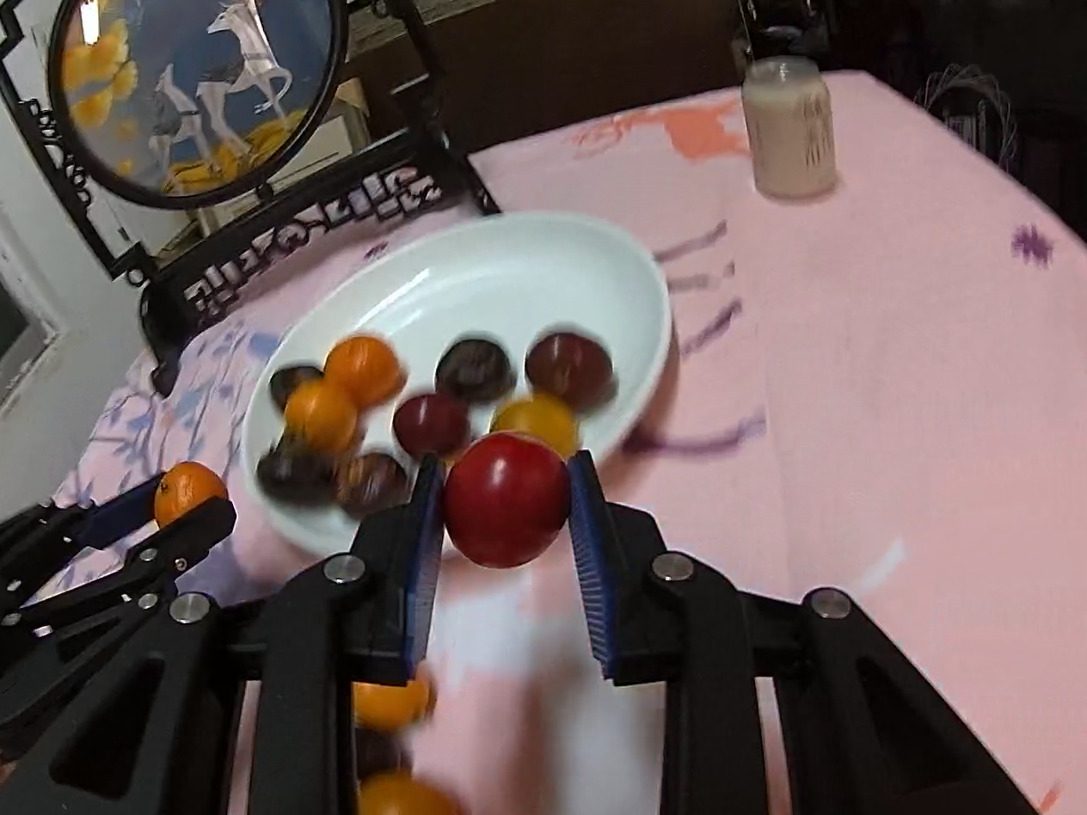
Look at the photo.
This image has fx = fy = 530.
If the image is cropped to the columns between its left edge and the small orange at (190, 481)'s center, is the red tomato at (506, 500)'s center inside the crop? Answer: no
Does dragging the small orange at (190, 481) rightward take it away from the middle of the image? Answer: no
Suppose a leash fixed at the camera lets a toy go as far as the red tomato at (506, 500) at most. Could the toy get to the small orange at (190, 481)? Answer: no
